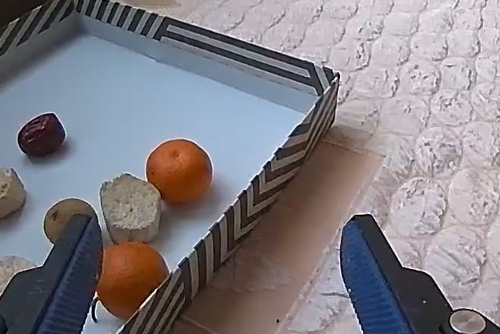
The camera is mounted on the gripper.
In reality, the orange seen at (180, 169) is 2.8 cm wide.
